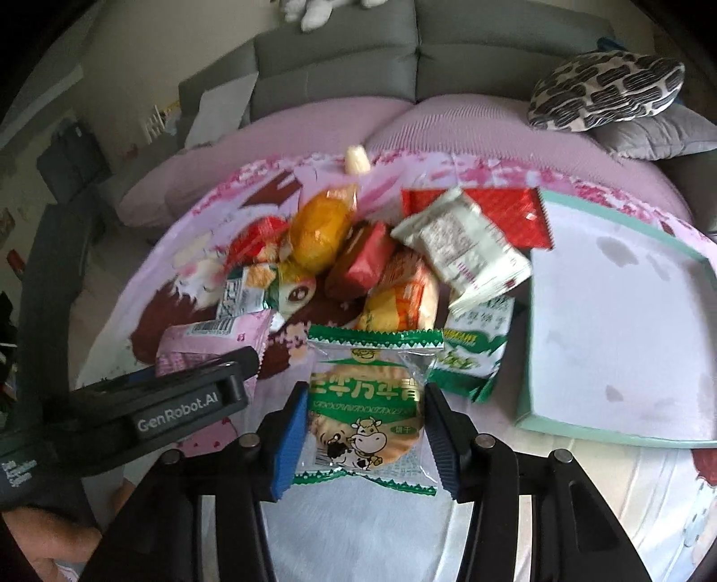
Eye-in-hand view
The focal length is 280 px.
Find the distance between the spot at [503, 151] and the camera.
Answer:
339 mm
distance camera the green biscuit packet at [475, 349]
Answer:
149 mm
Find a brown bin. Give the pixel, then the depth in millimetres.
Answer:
I can't find the brown bin in this picture.
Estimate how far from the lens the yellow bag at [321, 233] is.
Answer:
214 mm
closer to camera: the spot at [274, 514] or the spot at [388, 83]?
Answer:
The spot at [274, 514]
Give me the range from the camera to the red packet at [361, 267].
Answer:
188 mm
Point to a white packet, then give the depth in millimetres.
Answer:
[462, 251], 166 mm
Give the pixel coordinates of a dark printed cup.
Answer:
I don't see a dark printed cup.
